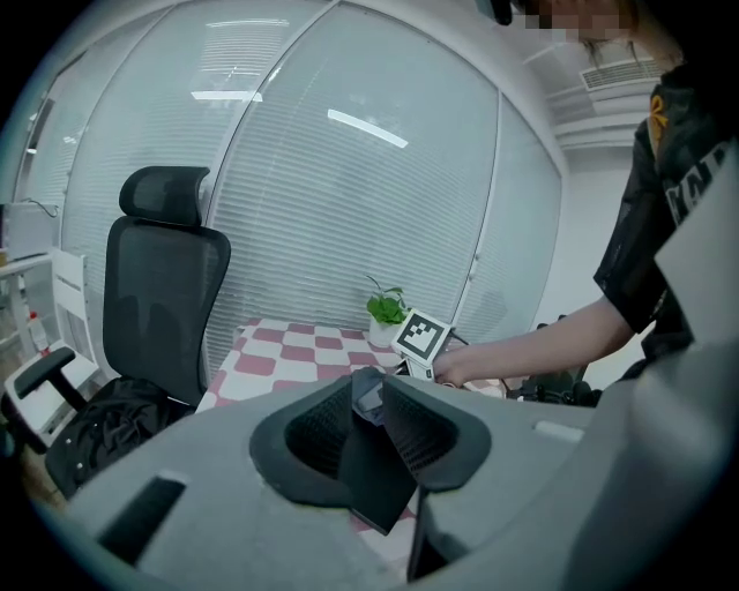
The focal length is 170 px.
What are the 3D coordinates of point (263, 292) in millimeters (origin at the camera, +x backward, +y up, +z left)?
(-546, 1, 365)

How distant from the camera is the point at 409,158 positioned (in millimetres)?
565

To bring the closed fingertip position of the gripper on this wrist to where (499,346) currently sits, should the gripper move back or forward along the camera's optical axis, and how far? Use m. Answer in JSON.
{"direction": "forward", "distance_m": 0.096}

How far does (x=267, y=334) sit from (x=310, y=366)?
17.8 cm

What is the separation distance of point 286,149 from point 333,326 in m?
0.648

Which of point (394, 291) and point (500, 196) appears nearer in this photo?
point (394, 291)

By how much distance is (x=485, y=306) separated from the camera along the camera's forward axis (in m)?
0.877

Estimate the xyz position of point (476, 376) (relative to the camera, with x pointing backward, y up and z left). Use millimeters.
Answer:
(-209, -118, -149)

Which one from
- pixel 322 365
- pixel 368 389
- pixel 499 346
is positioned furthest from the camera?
pixel 322 365

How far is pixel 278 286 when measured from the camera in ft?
1.828

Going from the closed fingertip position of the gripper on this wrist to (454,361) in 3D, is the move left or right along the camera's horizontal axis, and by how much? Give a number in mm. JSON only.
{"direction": "right", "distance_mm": 112}

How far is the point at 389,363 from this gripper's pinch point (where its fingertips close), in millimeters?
409

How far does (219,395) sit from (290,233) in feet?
1.583

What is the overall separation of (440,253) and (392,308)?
0.354 m

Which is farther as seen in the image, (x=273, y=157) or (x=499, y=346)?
(x=273, y=157)

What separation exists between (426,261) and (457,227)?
22.2 cm

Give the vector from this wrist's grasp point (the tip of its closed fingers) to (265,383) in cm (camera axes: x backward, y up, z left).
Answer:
(-17.4, -12.2, 21.0)

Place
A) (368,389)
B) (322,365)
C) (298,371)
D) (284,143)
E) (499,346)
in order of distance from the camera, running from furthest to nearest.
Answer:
(284,143) → (322,365) → (298,371) → (368,389) → (499,346)

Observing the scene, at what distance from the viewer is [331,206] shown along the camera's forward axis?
1.776 feet

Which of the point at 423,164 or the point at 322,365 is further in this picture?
the point at 423,164

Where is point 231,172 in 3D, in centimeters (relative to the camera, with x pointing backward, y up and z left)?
(-41.0, 39.4, 45.1)

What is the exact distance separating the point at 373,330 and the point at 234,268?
51.1 cm

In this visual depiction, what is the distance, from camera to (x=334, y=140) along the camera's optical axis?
0.478 meters

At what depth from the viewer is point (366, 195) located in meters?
0.564

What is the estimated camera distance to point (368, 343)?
1.899 ft

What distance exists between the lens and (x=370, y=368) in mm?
297

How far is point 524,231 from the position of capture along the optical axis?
2.793 ft
